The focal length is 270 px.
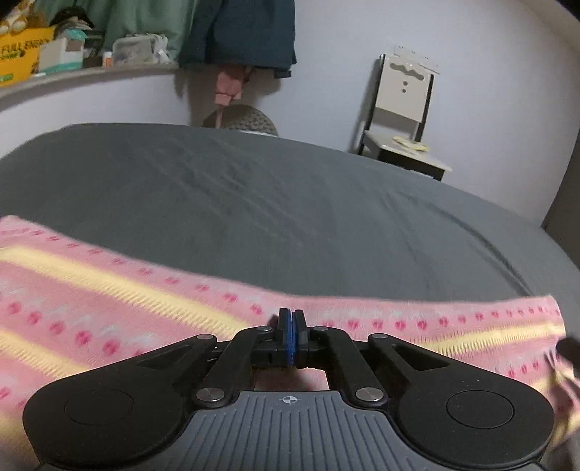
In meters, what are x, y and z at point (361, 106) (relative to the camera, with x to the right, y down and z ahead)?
(0.446, -0.886, 1.444)

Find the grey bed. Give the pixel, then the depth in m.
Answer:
(290,217), 0.304 m

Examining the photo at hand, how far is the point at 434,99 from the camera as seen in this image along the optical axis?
134.6 centimetres

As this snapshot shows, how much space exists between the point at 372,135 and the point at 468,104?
0.862m

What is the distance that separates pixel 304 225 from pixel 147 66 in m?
1.141

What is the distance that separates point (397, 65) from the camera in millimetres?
1214

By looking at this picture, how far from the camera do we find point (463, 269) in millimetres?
287

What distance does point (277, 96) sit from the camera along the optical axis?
1441mm

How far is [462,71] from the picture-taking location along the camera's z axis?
3.931 ft

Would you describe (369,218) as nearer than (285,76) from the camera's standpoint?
Yes

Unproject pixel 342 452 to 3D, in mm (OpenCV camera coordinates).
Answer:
(11, 40, 43)

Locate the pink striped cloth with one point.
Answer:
[109,301]

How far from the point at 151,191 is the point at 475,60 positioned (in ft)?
6.626

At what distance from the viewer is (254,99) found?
1450 mm

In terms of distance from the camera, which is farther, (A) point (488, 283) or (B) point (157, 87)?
(B) point (157, 87)

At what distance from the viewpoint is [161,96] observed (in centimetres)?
101.5

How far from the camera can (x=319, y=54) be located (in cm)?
126.8

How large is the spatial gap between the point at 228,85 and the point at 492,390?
140.4 centimetres

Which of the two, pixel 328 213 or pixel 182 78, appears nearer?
pixel 328 213
